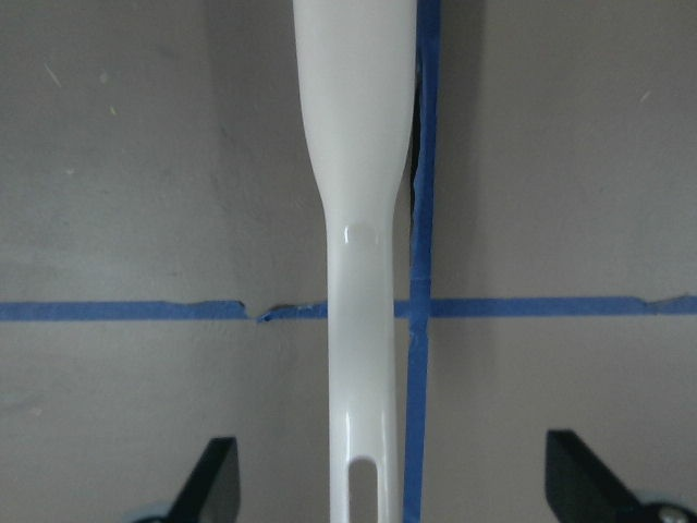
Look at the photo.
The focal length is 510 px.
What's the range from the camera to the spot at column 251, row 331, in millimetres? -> 246 mm.
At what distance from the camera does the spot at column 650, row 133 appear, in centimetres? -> 21.6 cm.
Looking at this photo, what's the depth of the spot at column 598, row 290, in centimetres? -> 23.8 cm.
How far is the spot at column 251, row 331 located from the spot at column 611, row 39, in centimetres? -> 20.2 cm.
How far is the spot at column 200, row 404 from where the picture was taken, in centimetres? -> 25.8 cm.
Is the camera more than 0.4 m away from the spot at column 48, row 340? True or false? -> False.
